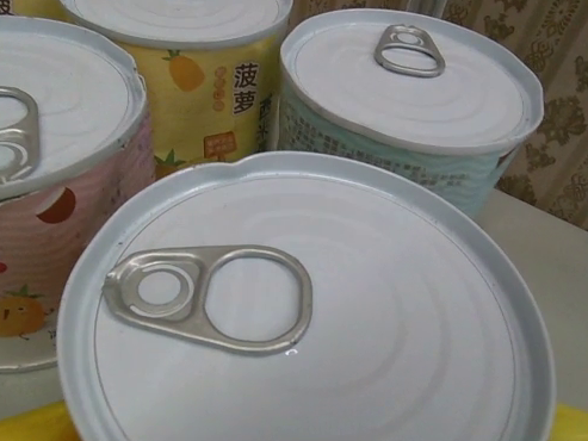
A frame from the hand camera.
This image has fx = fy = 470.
**The pink-labelled can at [12, 197] is how far from the camera in metres? A rough figure will do.**
The depth of the pink-labelled can at [12, 197] is 0.08 metres.

**The yellow pineapple can at [179, 30] is how far from the camera in metres? A rough figure will do.**
The depth of the yellow pineapple can at [179, 30] is 0.14 metres.

**The spot at [42, 347] is how far from the camera in metres? A rough figure will do.**
The depth of the spot at [42, 347] is 0.12 metres.

**The spot at [87, 155] is how far from the camera in metres? A rough figure will do.**
The depth of the spot at [87, 155] is 0.09 metres.

**The spot at [44, 261] is how far from the camera in metres? A rough figure will do.**
The depth of the spot at [44, 261] is 0.10 metres.

**The spot at [369, 28] is how far from the camera in metres? A rough figure will do.**
The depth of the spot at [369, 28] is 0.16 metres.

**Work out whether the spot at [585, 336] or the spot at [122, 304] is the more distant one.**
In terms of distance to the camera, between the spot at [585, 336] and the spot at [122, 304] the larger belongs to the spot at [585, 336].

**What's the distance from my viewpoint to the spot at [543, 233] in metres? A rough figure will do.**
The estimated depth of the spot at [543, 233] from the camera is 0.19 metres.

